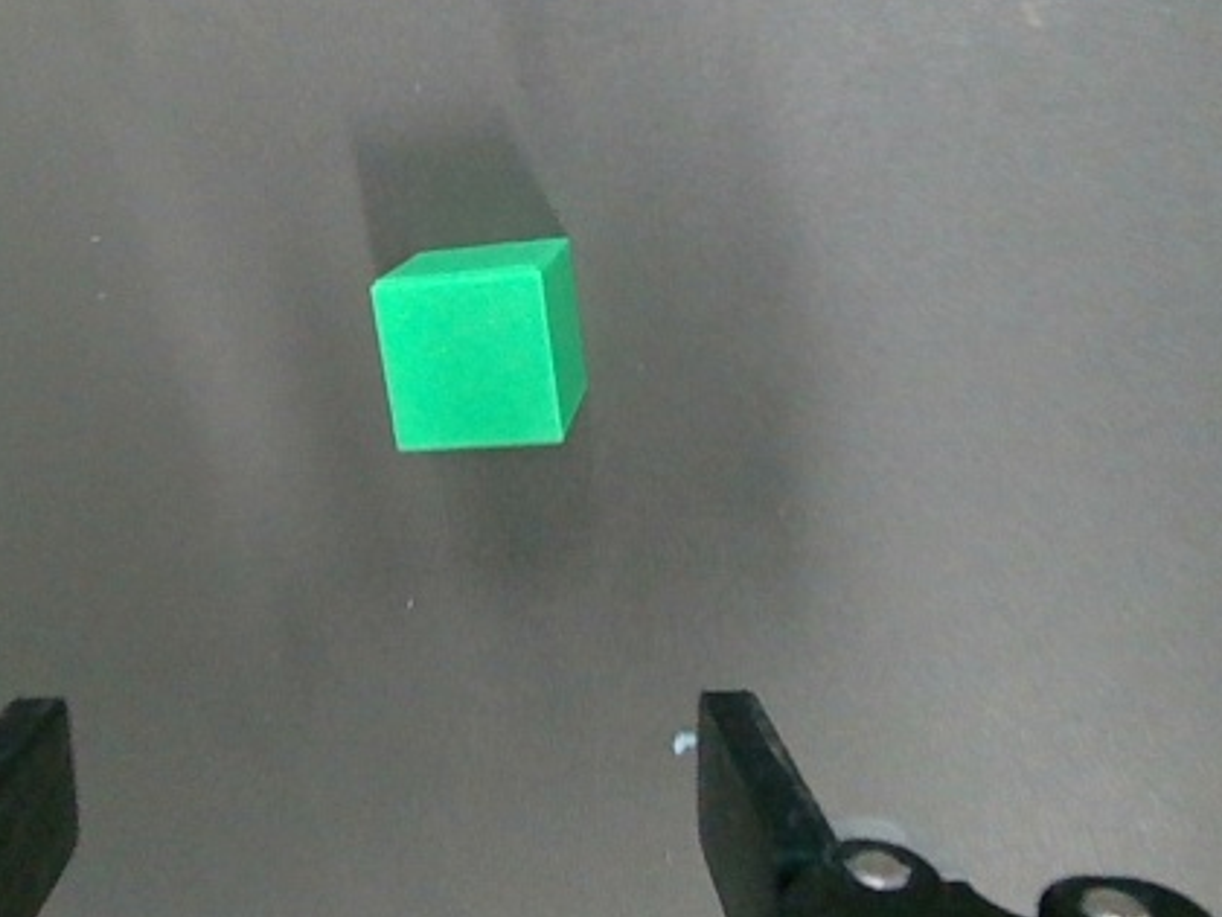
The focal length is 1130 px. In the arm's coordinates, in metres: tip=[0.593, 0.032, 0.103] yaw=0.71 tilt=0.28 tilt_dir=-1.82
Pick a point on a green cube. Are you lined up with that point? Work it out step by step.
Green cube: pixel (481, 321)
Spot straight below the gripper: (515, 514)
Offset right in the picture ≈ 0.000 m
Offset up in the picture ≈ 0.052 m
Picture right, in the arm's axes = (cos(yaw), sin(yaw)) = (cos(0.71), sin(0.71)) = (0.758, 0.652)
Picture up, in the arm's axes = (-sin(yaw), cos(yaw)) = (-0.652, 0.758)
Move = offset right × picture right + offset up × picture up = 0.000 × (0.758, 0.652) + 0.052 × (-0.652, 0.758) = (-0.034, 0.039) m
Goal = tip + move = (0.593, 0.032) + (-0.034, 0.039) = (0.559, 0.071) m
Length of the move = √((-0.034)² + 0.039²) = 0.052 m
Lined up (within 0.02 m)? 0.052 ≥ 0.02, so no
